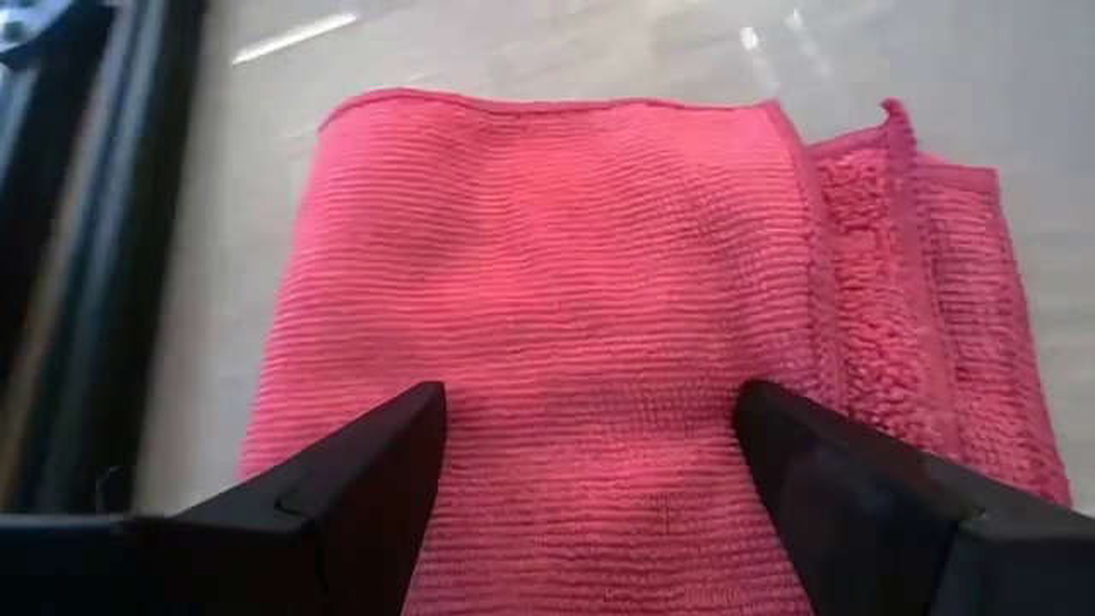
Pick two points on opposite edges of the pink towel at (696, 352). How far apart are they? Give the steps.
Actual size: about 15.2 cm
Opposite edges: (267, 352), (1032, 352)
Size in pixels = 1032 - 267 = 765 px
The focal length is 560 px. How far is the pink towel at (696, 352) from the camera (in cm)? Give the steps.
Distance = focal length * actual size / size in pixels = 560 * 15.2 / 765 = 11.1 cm
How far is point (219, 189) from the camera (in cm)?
18.6
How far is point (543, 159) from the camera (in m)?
0.136
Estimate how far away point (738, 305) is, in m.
0.110
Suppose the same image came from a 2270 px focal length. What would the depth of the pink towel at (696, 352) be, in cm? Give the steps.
Distance = focal length * actual size / size in pixels = 2270 * 15.2 / 765 = 45.1 cm
